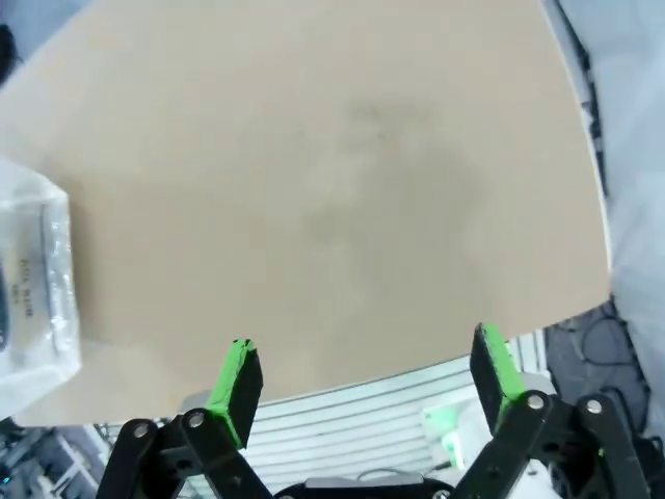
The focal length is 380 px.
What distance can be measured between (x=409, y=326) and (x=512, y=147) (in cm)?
23.7

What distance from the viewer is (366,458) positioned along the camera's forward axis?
675 millimetres

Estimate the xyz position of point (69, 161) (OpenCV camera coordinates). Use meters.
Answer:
(-0.361, -0.129, 0.412)

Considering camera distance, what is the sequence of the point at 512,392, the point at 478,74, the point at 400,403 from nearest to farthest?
the point at 512,392
the point at 478,74
the point at 400,403

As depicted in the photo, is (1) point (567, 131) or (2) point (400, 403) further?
(2) point (400, 403)

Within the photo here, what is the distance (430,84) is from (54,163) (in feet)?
1.643

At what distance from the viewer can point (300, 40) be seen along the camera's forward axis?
0.354 m

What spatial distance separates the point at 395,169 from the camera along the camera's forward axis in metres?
0.385

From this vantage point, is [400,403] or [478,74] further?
[400,403]

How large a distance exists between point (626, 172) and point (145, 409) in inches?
56.87

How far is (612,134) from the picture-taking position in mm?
973

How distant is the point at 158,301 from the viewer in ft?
1.468

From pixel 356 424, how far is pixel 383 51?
1.985 ft

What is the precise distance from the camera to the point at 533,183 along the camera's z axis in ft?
1.235

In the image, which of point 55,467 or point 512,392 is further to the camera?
point 55,467

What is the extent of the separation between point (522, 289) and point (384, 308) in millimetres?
168

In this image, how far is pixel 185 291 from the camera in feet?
1.445

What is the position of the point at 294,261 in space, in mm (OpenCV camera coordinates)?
(-43, 6, 419)

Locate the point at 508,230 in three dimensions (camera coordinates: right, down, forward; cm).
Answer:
(19.8, -3.0, 39.3)

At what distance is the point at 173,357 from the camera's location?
466mm

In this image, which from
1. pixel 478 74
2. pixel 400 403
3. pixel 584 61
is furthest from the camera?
pixel 584 61

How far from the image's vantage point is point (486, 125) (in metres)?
0.364

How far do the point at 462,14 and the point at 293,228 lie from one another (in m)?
0.306
